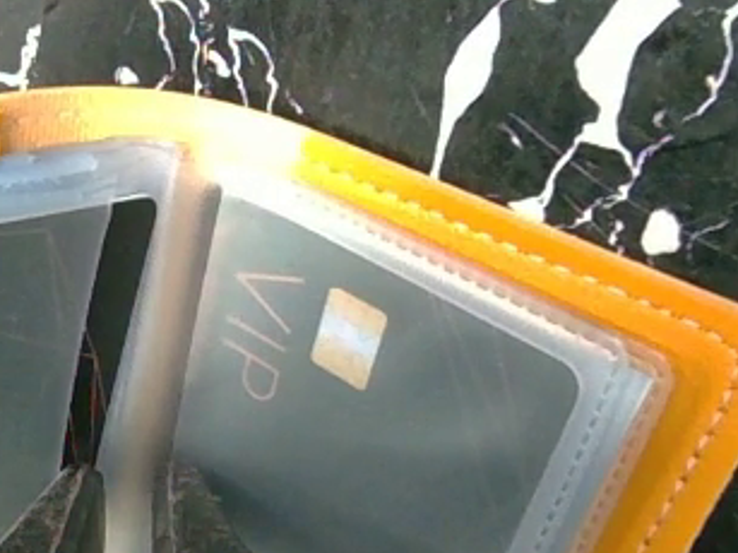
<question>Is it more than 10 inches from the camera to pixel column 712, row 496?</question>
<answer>No.</answer>
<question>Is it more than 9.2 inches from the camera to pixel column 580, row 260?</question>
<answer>No.</answer>
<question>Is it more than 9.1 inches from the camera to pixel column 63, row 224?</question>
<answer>No.</answer>
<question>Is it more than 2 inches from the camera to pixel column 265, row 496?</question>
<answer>Yes.</answer>
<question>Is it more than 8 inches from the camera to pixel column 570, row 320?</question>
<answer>No.</answer>
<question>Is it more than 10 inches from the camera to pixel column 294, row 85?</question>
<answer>No.</answer>
